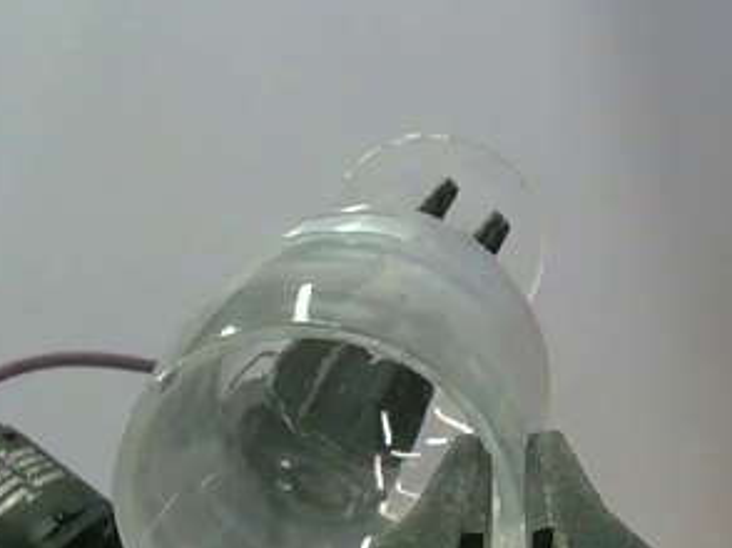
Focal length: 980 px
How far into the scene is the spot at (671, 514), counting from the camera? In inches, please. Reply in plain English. In this image, the depth of the spot at (671, 514) is roughly 29.9 inches.
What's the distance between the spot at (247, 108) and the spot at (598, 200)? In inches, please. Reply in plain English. Measured point to point, the spot at (247, 108) and the spot at (598, 200) are 11.0 inches apart.
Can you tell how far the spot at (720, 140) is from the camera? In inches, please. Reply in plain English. The spot at (720, 140) has a depth from the camera of 30.0 inches.
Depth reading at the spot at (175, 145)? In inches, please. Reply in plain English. Relative to the camera, the spot at (175, 145) sits at a depth of 30.5 inches.
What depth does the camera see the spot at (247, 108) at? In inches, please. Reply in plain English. Measured from the camera, the spot at (247, 108) is 30.4 inches away.
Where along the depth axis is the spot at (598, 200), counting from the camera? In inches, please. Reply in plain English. Looking through the camera, the spot at (598, 200) is about 30.1 inches away.
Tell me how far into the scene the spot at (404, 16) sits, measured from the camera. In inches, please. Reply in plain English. The spot at (404, 16) is at a depth of 30.3 inches.
